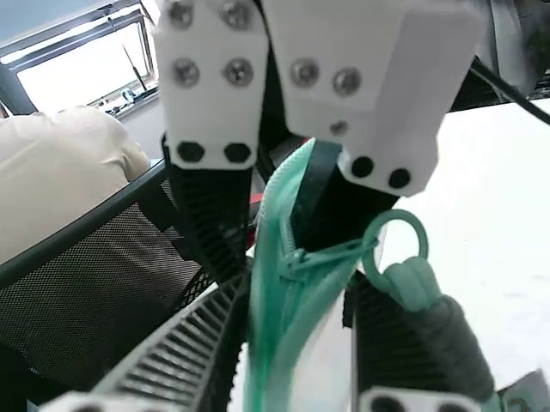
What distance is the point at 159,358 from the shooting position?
8.7 centimetres

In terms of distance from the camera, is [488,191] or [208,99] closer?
[208,99]

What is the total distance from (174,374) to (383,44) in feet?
0.268

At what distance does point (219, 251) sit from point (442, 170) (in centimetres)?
38.6

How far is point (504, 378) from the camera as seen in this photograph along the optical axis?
9.96 inches

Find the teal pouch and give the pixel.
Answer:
(277, 215)

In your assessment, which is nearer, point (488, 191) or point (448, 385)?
point (448, 385)

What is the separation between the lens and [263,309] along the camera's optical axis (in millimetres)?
112

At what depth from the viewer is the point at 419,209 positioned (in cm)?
40.9

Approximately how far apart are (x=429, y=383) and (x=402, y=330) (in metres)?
0.016

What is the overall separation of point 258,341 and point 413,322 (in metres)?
0.043

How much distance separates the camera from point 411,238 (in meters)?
0.385

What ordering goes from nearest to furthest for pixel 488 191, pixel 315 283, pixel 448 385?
pixel 448 385, pixel 315 283, pixel 488 191

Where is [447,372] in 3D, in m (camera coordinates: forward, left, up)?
(0.080, -0.037, -0.035)

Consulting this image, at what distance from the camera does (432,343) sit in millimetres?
88

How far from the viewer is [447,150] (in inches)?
18.47

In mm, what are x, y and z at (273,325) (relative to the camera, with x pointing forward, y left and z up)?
(111, -2, -36)

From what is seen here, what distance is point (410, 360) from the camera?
0.274 ft
